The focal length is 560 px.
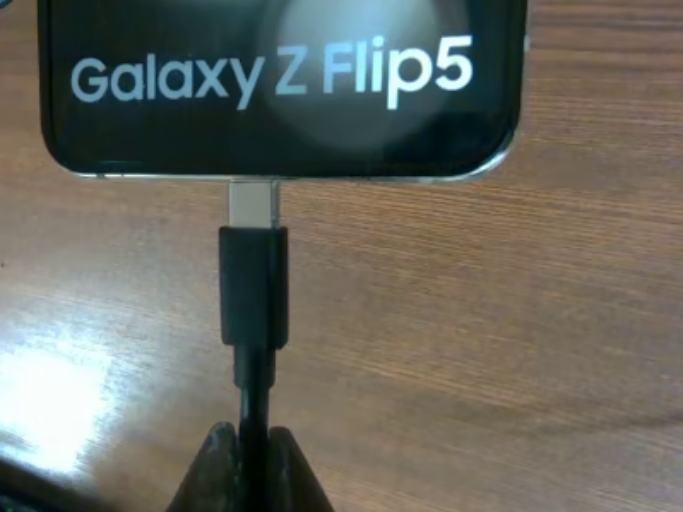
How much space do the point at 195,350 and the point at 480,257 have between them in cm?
18.1

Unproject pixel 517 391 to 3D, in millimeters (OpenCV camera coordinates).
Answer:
(87, 68, 297)

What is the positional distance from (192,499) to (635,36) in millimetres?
302

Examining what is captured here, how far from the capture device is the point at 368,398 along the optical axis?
0.318 meters

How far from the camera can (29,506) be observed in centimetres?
36.9

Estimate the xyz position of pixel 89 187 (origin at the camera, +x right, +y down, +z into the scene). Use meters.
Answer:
(-0.181, -0.049, 0.377)

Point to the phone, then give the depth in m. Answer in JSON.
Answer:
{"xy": [281, 53], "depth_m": 0.076}

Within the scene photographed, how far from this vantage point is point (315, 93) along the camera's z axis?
76 mm

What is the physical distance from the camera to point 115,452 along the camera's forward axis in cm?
36.6

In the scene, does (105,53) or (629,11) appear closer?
(105,53)

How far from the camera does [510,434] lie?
0.977ft

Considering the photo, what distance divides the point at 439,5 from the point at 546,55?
0.252m

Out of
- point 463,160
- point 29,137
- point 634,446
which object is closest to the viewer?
point 463,160

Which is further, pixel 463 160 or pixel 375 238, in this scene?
pixel 375 238

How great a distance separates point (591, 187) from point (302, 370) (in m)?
0.180

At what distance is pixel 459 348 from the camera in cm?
30.5

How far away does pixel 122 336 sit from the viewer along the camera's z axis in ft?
1.201

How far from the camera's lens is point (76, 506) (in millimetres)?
375
